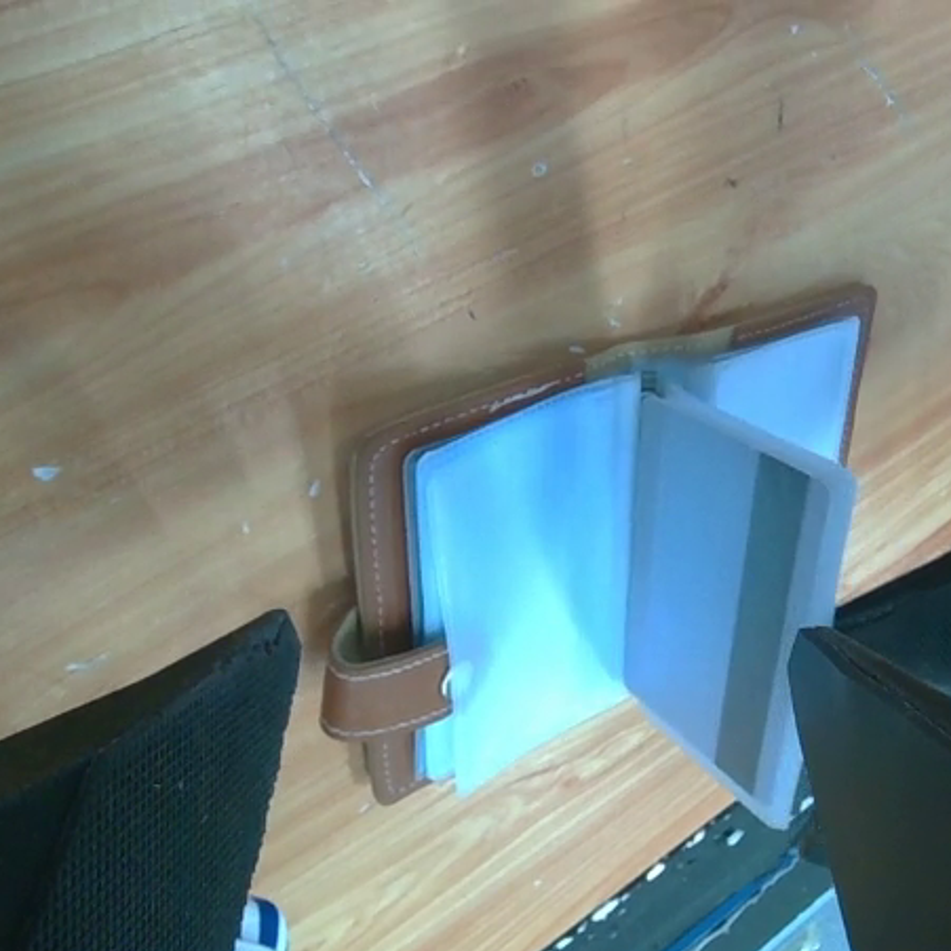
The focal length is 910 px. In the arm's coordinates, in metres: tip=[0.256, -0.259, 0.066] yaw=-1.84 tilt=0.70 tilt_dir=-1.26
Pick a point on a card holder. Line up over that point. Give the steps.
Card holder: at (528, 486)
Spot straight below the gripper: (418, 516)
Error right in the image ~ 0.026 m
Error up in the image ~ -0.002 m
Image right, in the arm's axes = (cos(yaw), sin(yaw)) = (cos(-1.84), sin(-1.84)) = (-0.266, -0.964)
Image up, in the arm's axes = (-sin(yaw), cos(yaw)) = (0.964, -0.266)
Move = error right * image right + error up * image up = 0.026 * (-0.266, -0.964) + (-0.002) * (0.964, -0.266) = (-0.009, -0.025) m
New position = tip + move = (0.256, -0.259) + (-0.009, -0.025) = (0.247, -0.284) m
Length of the move = sqrt((-0.009)**2 + (-0.025)**2) = 0.027 m
Lined up before the move (within 0.02 m)? 0.027 >= 0.02, so no
